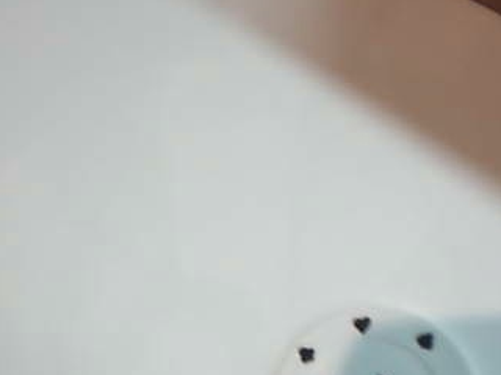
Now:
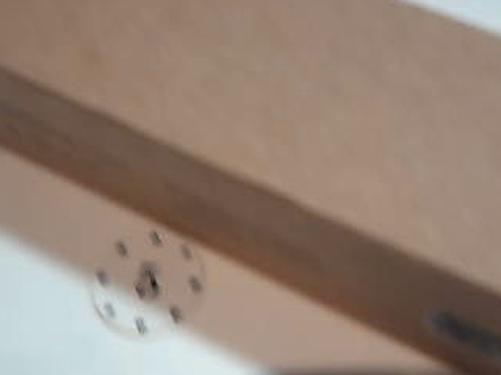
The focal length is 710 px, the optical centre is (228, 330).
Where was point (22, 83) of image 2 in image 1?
out of view
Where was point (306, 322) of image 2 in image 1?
out of view
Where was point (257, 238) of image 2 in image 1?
out of view
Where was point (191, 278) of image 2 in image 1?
out of view
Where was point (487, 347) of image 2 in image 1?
out of view
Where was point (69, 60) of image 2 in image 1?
out of view
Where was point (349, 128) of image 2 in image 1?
out of view
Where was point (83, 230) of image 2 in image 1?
out of view
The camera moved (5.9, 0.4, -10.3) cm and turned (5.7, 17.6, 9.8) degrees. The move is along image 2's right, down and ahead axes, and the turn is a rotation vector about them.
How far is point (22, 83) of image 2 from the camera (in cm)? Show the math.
Same point in image 1: out of view, so can't triangulate
Depth by eye: about 19.7 cm
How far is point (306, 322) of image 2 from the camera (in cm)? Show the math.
Same point in image 1: out of view, so can't triangulate
Depth by eye: about 23.2 cm
